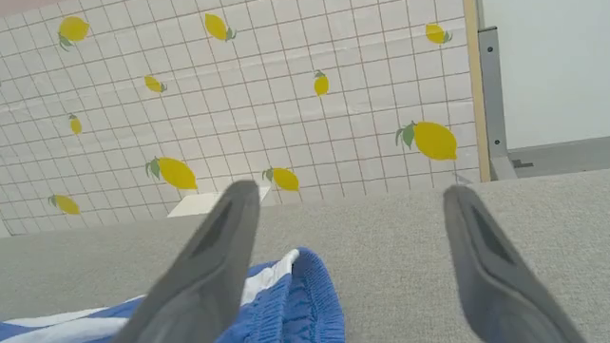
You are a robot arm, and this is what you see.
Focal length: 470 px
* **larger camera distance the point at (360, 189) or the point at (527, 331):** point at (360, 189)
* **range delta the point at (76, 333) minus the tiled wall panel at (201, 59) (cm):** -62.9
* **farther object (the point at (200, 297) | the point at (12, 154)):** point at (12, 154)
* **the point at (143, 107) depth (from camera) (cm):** 102.6
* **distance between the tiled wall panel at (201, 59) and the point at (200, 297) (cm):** 91.3
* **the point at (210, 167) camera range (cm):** 105.9
